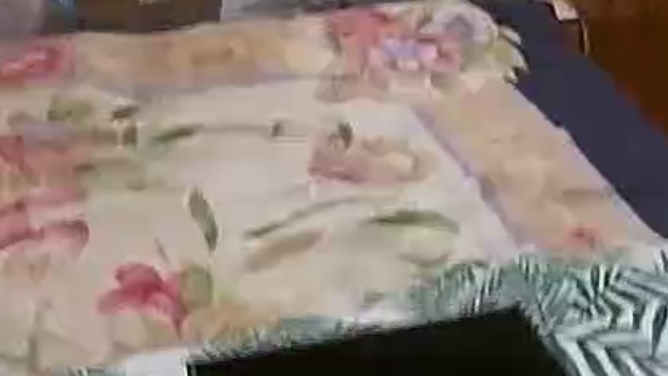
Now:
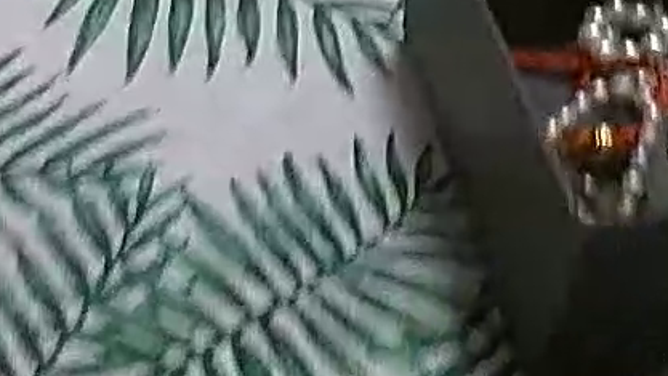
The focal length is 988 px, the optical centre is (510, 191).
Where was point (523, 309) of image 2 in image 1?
out of view
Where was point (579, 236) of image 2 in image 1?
out of view
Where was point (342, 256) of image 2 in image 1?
out of view
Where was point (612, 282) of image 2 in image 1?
out of view
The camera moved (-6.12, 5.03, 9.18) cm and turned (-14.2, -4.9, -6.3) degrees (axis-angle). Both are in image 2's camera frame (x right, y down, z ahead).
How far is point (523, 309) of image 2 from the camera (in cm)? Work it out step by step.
In image 1: out of view, so can't triangulate
Depth ≈ 20.2 cm
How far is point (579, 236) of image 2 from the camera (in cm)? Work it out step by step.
In image 1: out of view, so can't triangulate
Depth ≈ 16.8 cm
